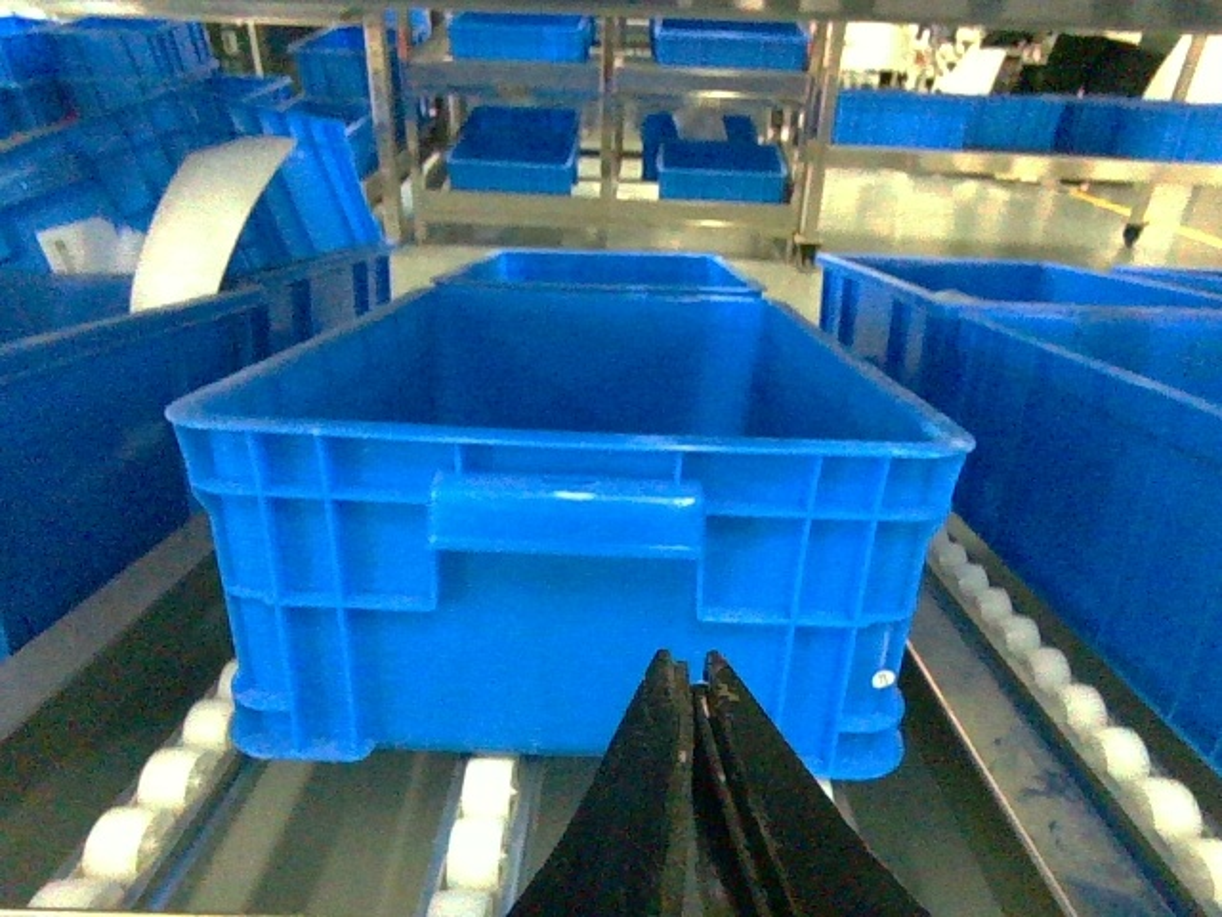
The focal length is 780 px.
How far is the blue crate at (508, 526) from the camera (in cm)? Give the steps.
Actual size: about 28.2 cm
Opposite edges: (210, 515), (926, 542)
Apparent size = sqrt((926 - 210)^2 + (542 - 515)^2) = 717 px
Distance = focal length * actual size / apparent size = 780 * 28.2 / 717 = 30.7 cm
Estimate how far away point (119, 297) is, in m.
0.645
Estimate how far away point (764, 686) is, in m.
0.328
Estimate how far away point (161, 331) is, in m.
0.499
